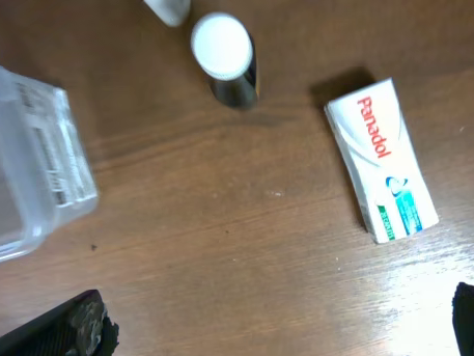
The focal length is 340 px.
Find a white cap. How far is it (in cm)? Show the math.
Location: (221, 45)
Endpoints: (196, 59), (247, 33)
Apparent size = √((247 - 196)² + (59 - 33)²) = 57 px
Physical size ≈ 3.0 cm
Depth = focal length × physical size / apparent size = 340 × 3.0 / 57 = 17.9 cm
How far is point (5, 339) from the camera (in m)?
0.07
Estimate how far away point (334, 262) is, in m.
0.31
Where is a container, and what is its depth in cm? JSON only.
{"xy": [16, 187], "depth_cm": 19.9}
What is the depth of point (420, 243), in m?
0.30
